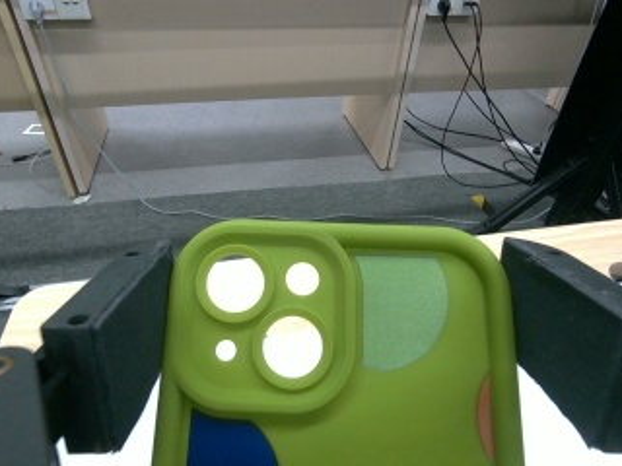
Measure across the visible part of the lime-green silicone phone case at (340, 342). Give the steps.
Actual span ≈ 7.3 cm
Opposite edges: (166, 342), (512, 342)
Span in the image = 512 − 166 = 346 px
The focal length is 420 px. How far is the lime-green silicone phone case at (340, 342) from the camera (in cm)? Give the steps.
Depth = focal length × actual span ÷ span in the image = 420 × 7.3 ÷ 346 = 8.9 cm
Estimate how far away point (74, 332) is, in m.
0.064
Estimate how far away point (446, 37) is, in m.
1.404
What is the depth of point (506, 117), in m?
2.081
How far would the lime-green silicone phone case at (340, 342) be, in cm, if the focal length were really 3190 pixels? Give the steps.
Depth = focal length × actual span ÷ span in the image = 3190 × 7.3 ÷ 346 = 67.3 cm
